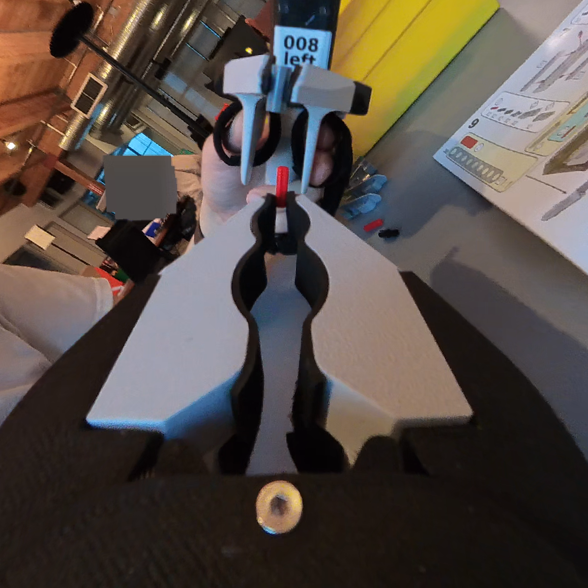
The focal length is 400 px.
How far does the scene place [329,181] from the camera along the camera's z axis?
0.21 meters

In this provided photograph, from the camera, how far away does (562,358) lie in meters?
0.13

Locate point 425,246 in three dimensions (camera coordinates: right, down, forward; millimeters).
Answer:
(73, -30, 220)

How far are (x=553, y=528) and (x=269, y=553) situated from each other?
37mm

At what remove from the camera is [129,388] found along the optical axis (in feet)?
0.24

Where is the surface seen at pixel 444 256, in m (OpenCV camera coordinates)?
(0.077, -0.022, 0.202)

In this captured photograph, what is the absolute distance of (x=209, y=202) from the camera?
286 millimetres

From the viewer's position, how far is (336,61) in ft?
1.00

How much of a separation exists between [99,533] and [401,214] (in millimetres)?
242

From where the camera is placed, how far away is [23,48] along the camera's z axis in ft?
14.06

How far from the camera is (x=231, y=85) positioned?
6.49 inches

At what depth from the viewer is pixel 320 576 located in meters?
0.05

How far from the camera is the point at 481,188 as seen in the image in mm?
194

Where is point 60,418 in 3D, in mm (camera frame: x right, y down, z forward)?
(-38, 19, 68)
